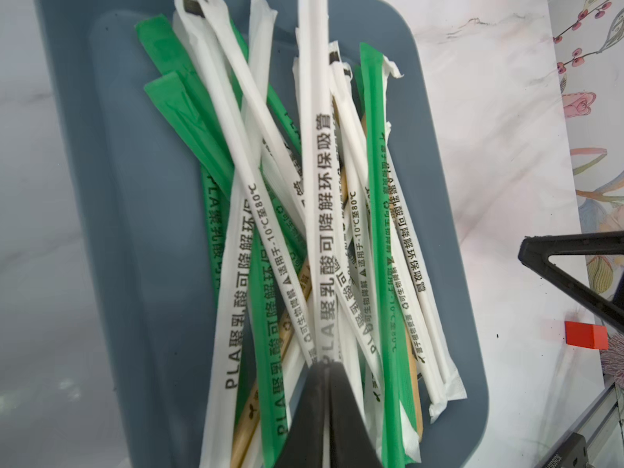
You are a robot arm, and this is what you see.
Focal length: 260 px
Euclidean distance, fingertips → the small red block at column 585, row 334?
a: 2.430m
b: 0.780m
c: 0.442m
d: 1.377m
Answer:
c: 0.442m
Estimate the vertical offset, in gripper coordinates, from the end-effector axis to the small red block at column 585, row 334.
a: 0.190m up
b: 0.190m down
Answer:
b: 0.190m down
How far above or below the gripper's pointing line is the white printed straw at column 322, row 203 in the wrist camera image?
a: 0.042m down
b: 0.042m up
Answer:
b: 0.042m up
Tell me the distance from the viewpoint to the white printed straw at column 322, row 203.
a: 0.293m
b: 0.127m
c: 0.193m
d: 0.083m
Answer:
b: 0.127m
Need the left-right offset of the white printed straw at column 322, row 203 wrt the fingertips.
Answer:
0.003m to the left
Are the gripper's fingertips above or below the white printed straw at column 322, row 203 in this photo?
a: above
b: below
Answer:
b: below
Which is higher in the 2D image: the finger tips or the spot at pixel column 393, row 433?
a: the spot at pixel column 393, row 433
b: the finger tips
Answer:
b: the finger tips
